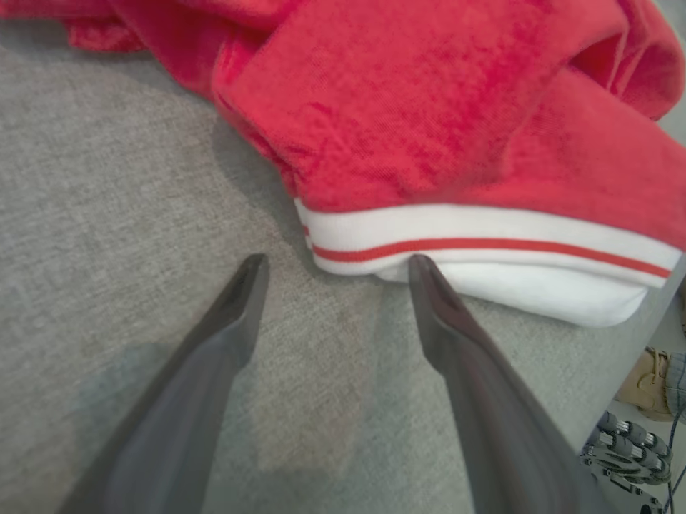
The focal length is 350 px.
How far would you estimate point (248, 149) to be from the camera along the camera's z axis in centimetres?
10.1

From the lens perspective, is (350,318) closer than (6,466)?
No

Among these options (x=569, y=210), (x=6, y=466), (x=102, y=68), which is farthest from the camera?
(x=569, y=210)

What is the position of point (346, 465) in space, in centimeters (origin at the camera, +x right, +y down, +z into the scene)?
(0.1, 5.9, 10.0)

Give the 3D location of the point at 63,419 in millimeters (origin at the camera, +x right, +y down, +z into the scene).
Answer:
(-60, 35, 71)

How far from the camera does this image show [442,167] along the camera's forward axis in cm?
8.6

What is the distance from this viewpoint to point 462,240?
105 mm

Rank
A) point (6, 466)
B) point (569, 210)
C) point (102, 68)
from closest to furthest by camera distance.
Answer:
point (6, 466) → point (102, 68) → point (569, 210)

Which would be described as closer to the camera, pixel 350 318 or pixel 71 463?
pixel 71 463

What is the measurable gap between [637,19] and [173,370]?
18.6 cm

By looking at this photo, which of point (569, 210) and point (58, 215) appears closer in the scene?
point (58, 215)

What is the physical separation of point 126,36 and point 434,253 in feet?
0.334

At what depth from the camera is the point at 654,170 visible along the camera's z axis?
116 mm

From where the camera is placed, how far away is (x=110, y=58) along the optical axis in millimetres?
90

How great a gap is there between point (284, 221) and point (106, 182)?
4.6cm

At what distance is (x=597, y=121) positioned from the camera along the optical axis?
0.104 metres

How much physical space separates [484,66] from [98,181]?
0.098m

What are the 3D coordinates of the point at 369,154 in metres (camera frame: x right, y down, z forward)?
(0.006, -0.024, 0.082)

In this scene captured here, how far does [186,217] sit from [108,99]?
0.038 metres

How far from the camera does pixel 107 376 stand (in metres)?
0.076

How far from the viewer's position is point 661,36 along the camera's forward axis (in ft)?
0.423

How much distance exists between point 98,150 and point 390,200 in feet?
0.247

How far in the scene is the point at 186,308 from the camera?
8.6cm
